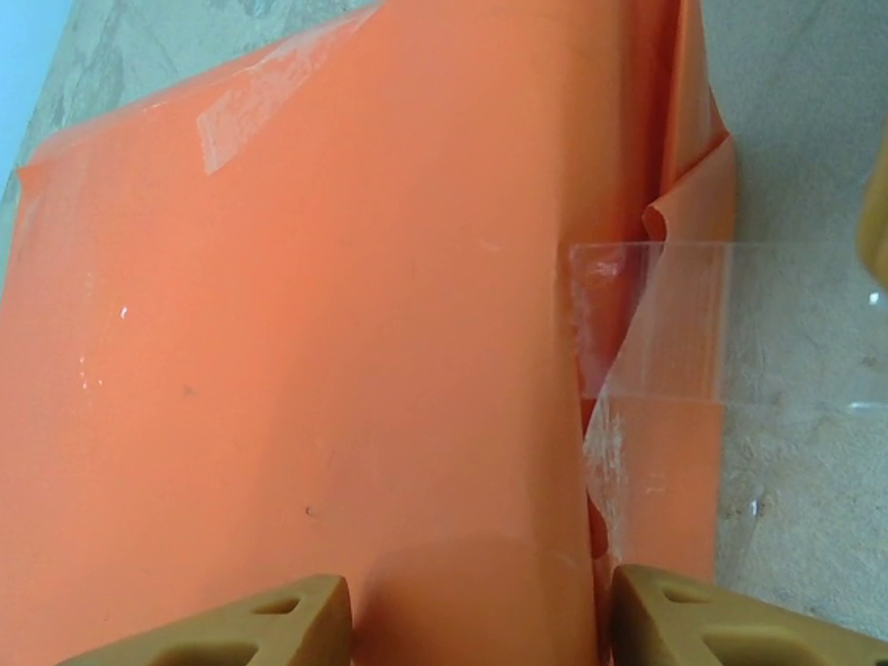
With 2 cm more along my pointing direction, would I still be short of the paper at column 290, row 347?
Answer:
yes
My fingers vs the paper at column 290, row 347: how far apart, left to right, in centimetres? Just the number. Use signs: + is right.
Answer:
-3.4
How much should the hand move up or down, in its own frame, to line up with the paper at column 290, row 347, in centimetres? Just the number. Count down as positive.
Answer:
-2.7
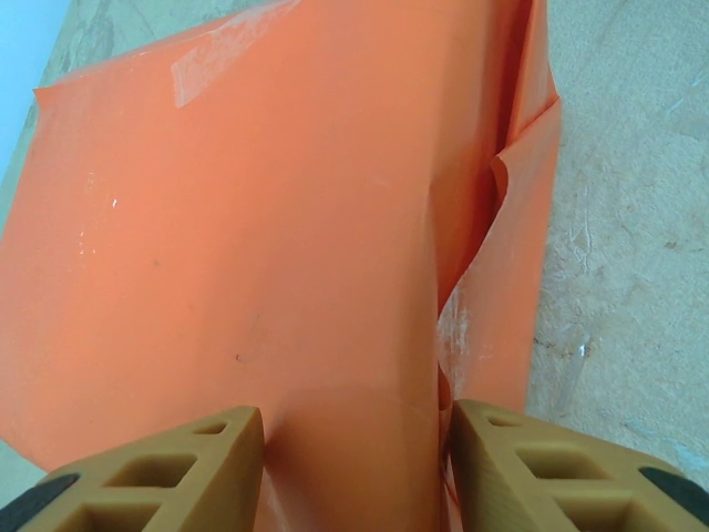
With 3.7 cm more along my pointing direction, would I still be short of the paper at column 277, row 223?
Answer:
no
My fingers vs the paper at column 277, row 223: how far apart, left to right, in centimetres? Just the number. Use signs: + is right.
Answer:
-1.7
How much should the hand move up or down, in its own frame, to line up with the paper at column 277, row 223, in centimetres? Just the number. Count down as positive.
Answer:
-3.7
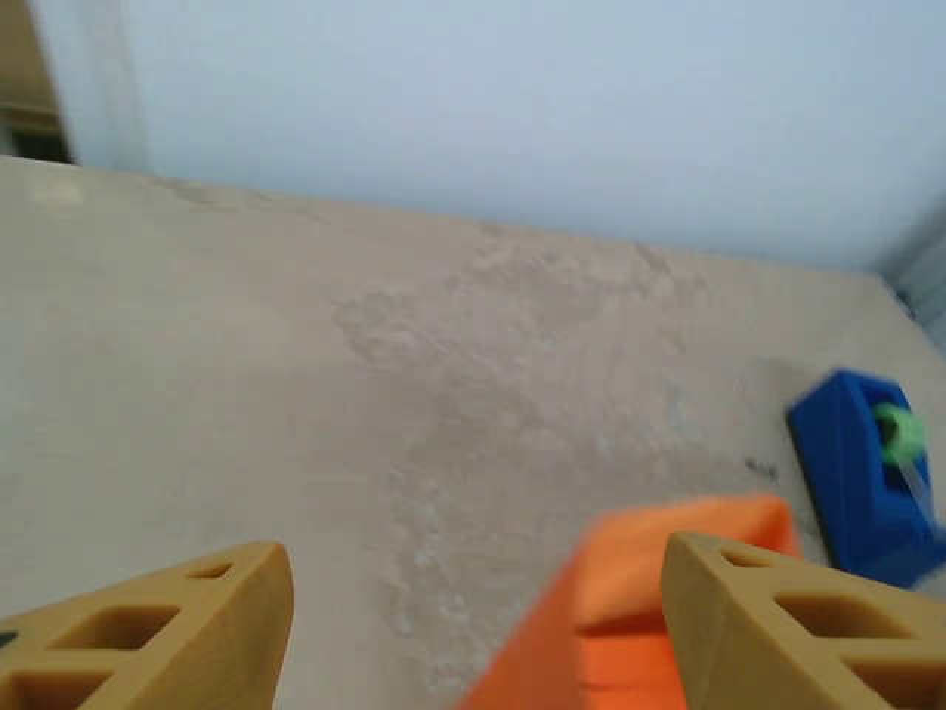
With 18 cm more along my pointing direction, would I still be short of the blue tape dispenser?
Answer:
yes
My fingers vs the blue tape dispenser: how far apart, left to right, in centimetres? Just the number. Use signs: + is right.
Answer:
28.4
